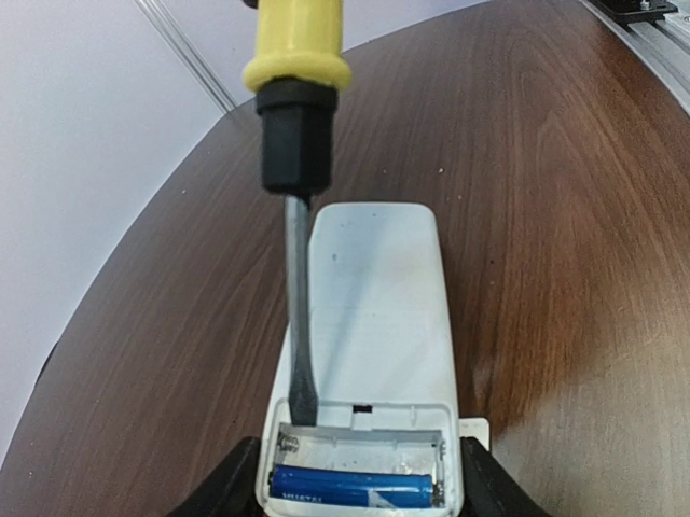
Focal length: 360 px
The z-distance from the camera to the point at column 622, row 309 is 10.3 cm.
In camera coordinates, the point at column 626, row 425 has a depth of 8.0 cm.
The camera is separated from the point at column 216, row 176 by 42.7 cm.
